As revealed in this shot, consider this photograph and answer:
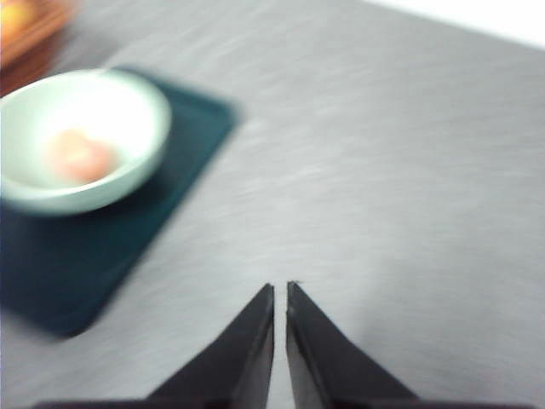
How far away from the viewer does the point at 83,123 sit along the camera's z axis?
34.4cm

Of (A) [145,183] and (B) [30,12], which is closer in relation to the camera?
(A) [145,183]

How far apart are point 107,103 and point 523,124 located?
0.45 m

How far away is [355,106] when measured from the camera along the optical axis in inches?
17.52

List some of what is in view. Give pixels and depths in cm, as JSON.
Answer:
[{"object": "bowl", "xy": [127, 145], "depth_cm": 34.2}, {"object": "tray", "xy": [77, 281], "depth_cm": 28.5}, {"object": "pinkish egg", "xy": [78, 156], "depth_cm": 31.6}]

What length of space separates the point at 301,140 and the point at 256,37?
0.19 metres

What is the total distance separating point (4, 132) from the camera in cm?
30.2

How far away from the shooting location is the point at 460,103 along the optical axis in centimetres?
46.7

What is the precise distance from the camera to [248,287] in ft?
0.98

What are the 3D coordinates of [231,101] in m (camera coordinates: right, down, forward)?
(-0.054, -0.113, 0.429)

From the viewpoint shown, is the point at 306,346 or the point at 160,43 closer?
the point at 306,346

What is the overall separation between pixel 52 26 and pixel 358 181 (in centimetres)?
33.1

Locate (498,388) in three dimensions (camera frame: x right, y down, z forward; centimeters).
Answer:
(15.4, 13.0, 27.2)

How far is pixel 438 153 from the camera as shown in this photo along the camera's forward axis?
411mm

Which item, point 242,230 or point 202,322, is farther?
point 242,230

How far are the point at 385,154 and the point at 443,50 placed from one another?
0.776 feet

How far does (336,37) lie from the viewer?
528 mm

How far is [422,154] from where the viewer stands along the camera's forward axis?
1.336 ft
